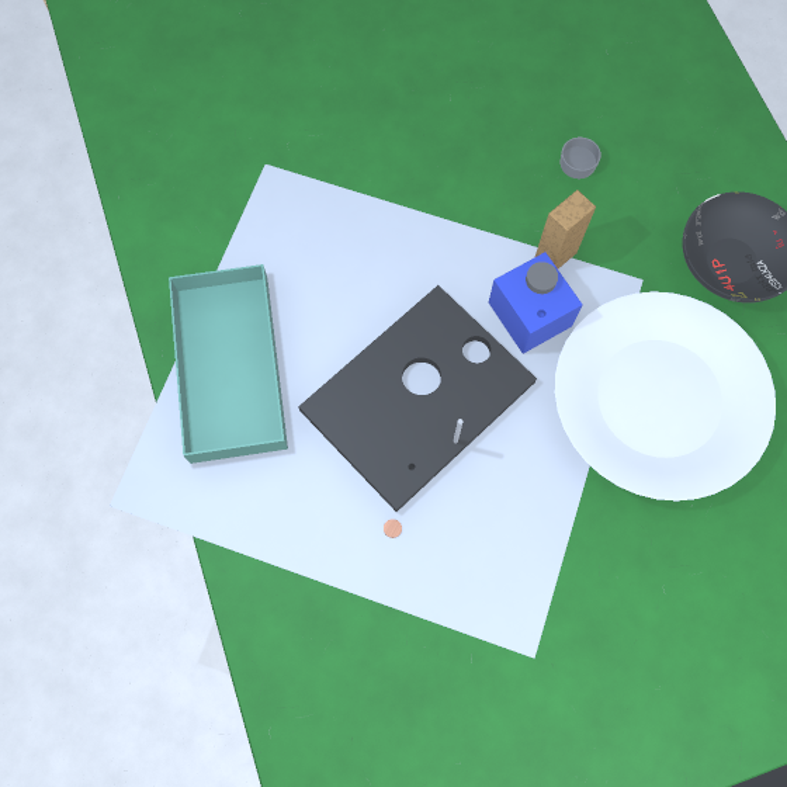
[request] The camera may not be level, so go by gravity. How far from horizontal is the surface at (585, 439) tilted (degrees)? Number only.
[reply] 23
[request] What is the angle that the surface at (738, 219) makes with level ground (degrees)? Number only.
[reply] 34
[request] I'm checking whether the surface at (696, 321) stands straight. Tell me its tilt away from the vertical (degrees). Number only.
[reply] 67
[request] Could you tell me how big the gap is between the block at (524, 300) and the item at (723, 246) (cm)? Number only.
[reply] 13.5
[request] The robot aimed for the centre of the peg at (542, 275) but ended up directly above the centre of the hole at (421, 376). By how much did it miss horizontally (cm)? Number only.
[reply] 15.3
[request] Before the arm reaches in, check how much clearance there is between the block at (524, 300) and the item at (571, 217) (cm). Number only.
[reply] 1.2
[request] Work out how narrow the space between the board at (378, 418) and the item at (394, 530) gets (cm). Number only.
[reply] 0.8
